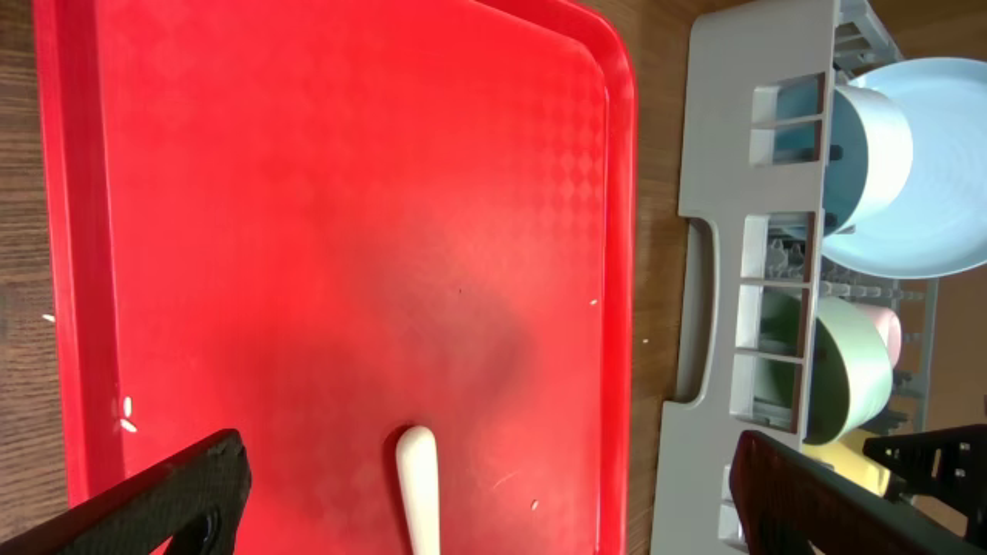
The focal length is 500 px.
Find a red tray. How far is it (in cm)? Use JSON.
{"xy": [341, 167], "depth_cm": 22.0}
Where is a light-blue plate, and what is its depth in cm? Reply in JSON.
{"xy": [919, 241], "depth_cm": 42.0}
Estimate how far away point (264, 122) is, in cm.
19.8
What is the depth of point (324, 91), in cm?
21.3
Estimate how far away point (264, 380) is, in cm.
20.4
